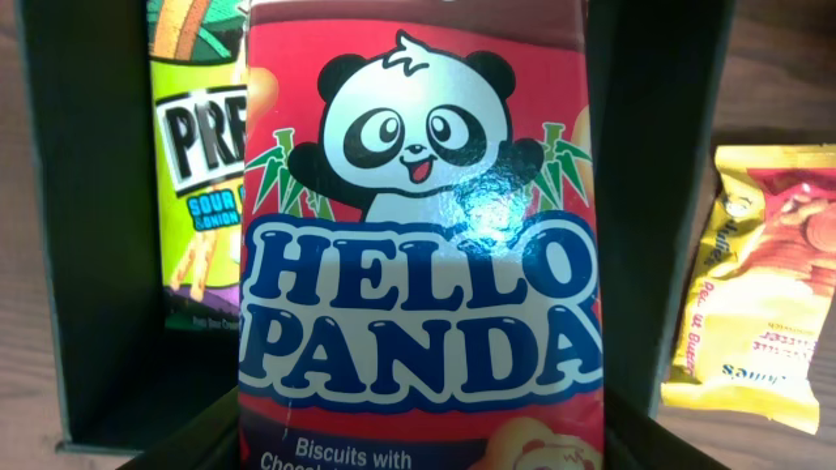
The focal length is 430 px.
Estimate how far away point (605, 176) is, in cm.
18.1
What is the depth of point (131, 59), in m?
0.157
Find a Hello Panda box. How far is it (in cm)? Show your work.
Position in the image: (419, 359)
Edges: (244, 235), (594, 235)
Size in the image = 594 - 244 = 350 px
Real size ~ 5.2 cm
Distance = focal length * real size / size in the image = 430 * 5.2 / 350 = 6.4 cm
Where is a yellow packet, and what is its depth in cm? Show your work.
Position in the image: (764, 265)
Edges: (739, 410), (772, 146)
Size in the image = sqrt((772 - 739)**2 + (410 - 146)**2) = 266 px
Real size ~ 11.5 cm
Distance = focal length * real size / size in the image = 430 * 11.5 / 266 = 18.6 cm
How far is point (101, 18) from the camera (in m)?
0.142
